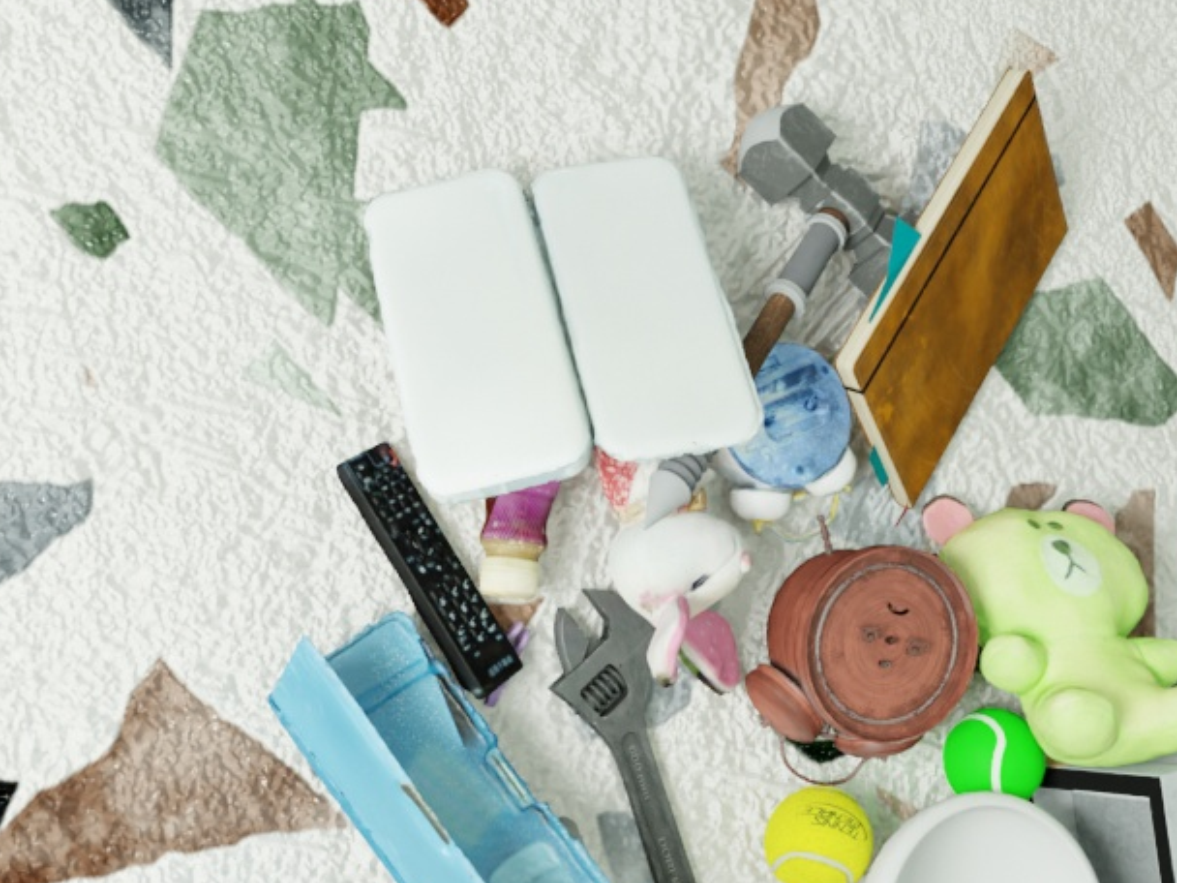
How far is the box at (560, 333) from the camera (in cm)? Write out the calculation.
Edge pixels: (389, 356), (722, 288)
Real size ≈ 18.4 cm
Apparent size = √((722 − 389)² + (356 − 288)²) = 340 px
Focal length ≈ 1780 px
Distance = focal length × real size / apparent size = 1780 × 18.4 / 340 = 96.3 cm
